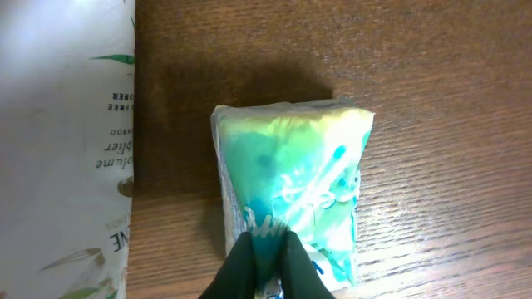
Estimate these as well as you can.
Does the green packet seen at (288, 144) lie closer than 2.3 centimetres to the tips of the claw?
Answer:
No.
